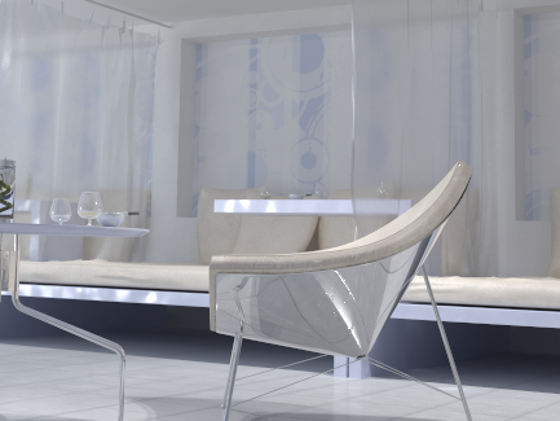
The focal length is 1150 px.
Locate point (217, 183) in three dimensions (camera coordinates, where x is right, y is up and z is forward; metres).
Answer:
(-0.41, 0.18, 7.58)

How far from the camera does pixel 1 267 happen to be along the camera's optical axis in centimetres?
314

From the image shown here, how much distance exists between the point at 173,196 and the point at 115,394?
3.72 meters

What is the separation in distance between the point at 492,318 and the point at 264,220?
2.71 meters

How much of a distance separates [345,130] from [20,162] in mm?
2079

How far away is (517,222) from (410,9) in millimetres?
1647

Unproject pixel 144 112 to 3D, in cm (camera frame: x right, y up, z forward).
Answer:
(-87, 63, 732)

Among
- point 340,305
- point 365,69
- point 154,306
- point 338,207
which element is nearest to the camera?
point 340,305

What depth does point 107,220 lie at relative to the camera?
3146 mm

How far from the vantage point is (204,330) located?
715 cm

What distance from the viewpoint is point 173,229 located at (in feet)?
24.6

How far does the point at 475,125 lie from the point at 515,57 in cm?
63

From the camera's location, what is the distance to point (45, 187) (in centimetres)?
638

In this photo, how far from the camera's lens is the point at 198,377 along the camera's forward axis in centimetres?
447

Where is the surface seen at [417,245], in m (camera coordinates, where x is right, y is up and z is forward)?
(0.35, -0.09, 3.02)

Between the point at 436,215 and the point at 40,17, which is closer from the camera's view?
the point at 436,215

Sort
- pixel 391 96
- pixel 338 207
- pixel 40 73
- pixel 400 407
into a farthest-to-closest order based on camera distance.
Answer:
pixel 40 73 → pixel 338 207 → pixel 391 96 → pixel 400 407

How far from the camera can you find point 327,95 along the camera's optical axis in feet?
23.8

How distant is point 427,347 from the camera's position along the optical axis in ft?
17.5

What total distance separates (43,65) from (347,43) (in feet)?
6.42

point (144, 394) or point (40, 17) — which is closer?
point (144, 394)

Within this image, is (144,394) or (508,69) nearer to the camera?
(144,394)

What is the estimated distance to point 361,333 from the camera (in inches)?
121
